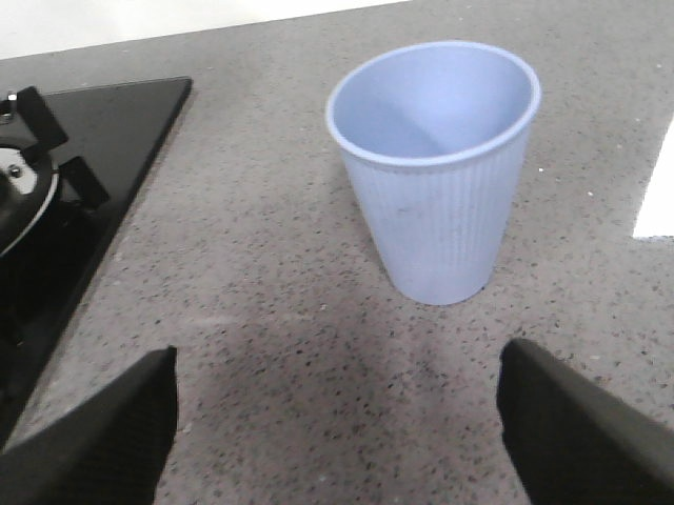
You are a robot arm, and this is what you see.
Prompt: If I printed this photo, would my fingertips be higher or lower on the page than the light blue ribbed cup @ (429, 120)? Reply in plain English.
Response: In the photo, the fingertips appear lower than the light blue ribbed cup @ (429, 120).

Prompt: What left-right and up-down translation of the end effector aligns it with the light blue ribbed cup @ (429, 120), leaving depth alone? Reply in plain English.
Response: I'd say 4 centimeters right and 4 centimeters up.

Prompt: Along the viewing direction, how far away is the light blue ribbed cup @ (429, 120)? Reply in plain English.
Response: Depth: 25 centimeters.

